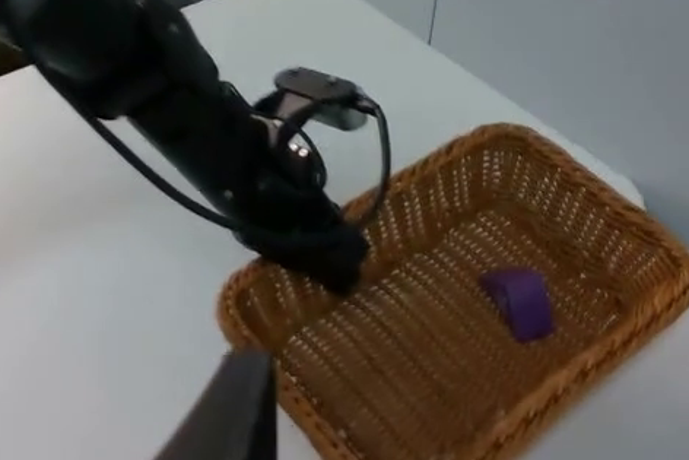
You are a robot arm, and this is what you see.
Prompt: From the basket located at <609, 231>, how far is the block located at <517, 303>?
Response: I'd say 9.3 centimetres.

